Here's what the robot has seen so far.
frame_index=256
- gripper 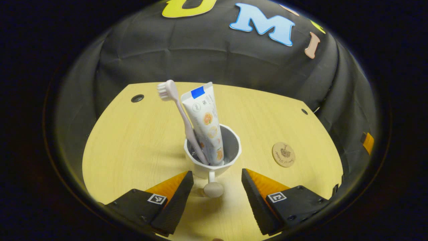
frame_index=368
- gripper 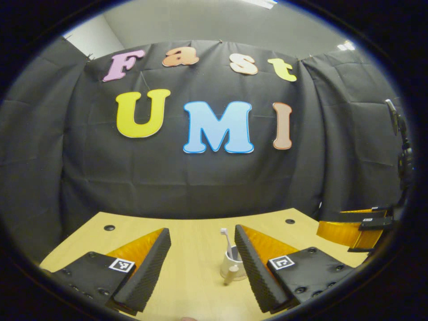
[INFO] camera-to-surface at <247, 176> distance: 27 inches
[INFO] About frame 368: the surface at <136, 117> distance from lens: 24 inches
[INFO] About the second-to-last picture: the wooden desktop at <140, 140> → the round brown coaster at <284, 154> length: 16 inches
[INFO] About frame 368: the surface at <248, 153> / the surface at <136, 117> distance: 23 inches
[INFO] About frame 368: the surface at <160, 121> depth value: 24 inches
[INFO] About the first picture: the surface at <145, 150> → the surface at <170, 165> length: 3 inches
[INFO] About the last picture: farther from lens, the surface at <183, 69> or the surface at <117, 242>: the surface at <183, 69>
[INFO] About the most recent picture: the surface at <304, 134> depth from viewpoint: 27 inches
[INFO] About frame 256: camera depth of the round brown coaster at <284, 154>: 11 inches
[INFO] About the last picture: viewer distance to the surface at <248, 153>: 27 inches
